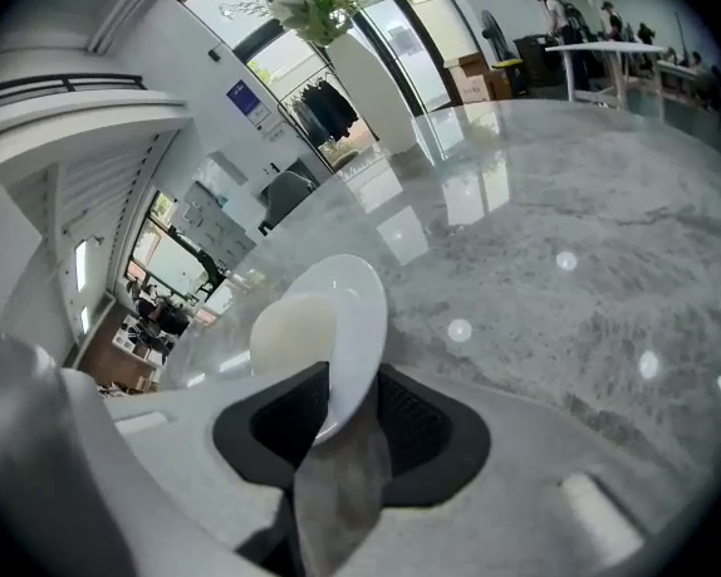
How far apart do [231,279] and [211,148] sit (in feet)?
10.225

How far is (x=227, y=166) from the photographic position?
207.1 centimetres

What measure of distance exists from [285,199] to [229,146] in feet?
6.660

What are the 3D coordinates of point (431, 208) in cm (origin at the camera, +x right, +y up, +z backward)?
(6.9, 7.7, -16.8)

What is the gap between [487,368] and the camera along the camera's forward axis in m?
0.082

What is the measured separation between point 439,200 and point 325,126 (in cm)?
266.4

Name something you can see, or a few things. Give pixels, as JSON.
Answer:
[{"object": "plate", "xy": [358, 326]}]

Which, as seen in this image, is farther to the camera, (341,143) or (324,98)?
(341,143)

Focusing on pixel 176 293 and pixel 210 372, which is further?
pixel 176 293

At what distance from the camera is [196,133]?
1.681 m

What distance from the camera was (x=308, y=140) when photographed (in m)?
2.188

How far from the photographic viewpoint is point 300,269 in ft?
0.797

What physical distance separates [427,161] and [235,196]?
9.374 ft

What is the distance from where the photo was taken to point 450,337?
102mm

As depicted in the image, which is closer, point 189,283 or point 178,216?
point 178,216

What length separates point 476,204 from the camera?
140mm

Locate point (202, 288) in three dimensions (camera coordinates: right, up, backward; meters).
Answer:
(-3.424, -0.060, -3.408)

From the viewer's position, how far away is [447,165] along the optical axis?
0.632 feet
